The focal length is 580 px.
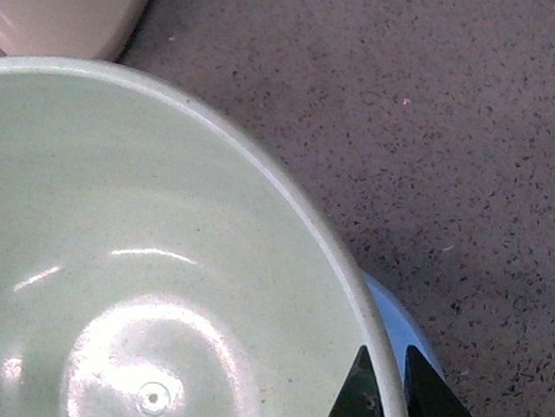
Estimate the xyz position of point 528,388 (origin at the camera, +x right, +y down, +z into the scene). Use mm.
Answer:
(88, 64, 195)

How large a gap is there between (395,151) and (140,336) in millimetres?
148

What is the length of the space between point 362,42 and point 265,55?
50 millimetres

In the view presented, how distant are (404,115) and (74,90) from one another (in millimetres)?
185

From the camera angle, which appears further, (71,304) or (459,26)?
(459,26)

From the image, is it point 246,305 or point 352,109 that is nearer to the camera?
point 246,305

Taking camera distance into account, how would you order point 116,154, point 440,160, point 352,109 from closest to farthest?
point 116,154 < point 440,160 < point 352,109

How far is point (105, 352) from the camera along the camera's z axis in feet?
0.48

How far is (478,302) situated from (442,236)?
3.1cm

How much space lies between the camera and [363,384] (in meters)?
0.08

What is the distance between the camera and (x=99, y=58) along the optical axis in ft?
1.02

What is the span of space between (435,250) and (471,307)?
2.7 centimetres

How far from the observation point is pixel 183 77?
1.010 feet

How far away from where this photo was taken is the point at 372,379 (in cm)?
8.4

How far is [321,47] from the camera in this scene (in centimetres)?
29.0

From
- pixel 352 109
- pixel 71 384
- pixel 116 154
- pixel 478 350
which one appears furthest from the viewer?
pixel 352 109

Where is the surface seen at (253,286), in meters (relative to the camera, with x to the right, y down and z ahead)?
(-0.005, 0.018, 0.131)

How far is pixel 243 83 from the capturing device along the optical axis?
294 millimetres

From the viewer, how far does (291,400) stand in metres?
0.13

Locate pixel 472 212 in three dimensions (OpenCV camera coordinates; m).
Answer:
(0.079, 0.002, 0.229)

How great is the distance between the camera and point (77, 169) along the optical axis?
130 millimetres

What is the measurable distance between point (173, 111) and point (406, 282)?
0.15m

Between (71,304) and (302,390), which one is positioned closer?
(302,390)
